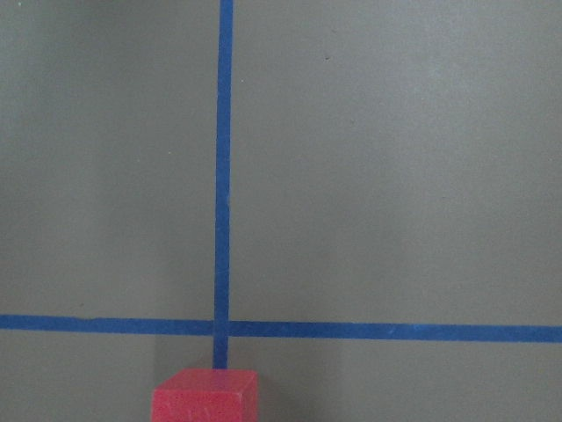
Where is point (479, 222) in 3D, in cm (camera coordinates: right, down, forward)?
(12.7, 0.9, 26.0)

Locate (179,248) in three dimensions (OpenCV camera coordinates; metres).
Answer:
(-0.070, 0.027, 0.279)

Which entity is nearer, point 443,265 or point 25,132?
point 443,265

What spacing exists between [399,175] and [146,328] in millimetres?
199

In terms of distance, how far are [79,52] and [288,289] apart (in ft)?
0.787

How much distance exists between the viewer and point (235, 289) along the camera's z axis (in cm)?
27.1

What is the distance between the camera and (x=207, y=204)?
282 mm

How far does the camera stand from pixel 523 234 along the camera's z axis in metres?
0.256

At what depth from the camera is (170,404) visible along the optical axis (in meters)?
0.215

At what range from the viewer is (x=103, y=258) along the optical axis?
0.284 metres

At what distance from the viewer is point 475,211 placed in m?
0.261

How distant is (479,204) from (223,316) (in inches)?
7.17

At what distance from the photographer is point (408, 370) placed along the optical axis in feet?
0.825

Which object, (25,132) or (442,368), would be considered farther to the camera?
(25,132)

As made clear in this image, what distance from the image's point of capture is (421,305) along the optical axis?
256mm

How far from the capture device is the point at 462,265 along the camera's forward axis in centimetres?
25.7

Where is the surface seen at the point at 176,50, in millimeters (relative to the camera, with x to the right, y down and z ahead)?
(-78, -118, 301)

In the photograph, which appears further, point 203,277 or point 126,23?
point 126,23

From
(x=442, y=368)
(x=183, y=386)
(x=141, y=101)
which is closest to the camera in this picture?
(x=183, y=386)

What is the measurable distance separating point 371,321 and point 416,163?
107 millimetres

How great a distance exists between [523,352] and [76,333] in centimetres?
29.0

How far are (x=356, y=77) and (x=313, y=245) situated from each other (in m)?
0.121

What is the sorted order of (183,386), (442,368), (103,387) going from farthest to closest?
1. (103,387)
2. (442,368)
3. (183,386)
